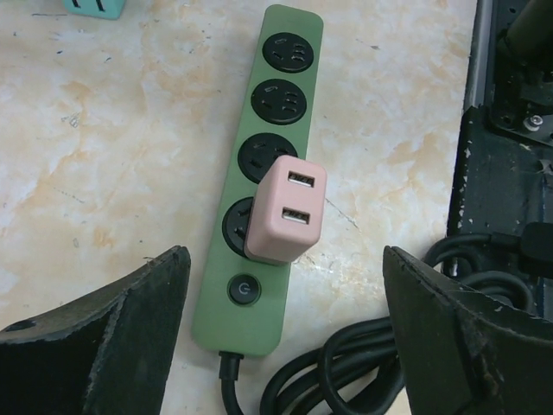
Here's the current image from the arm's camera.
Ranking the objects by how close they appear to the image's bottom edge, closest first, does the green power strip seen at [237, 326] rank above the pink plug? Yes.
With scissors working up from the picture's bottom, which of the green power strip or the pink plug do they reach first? The green power strip.
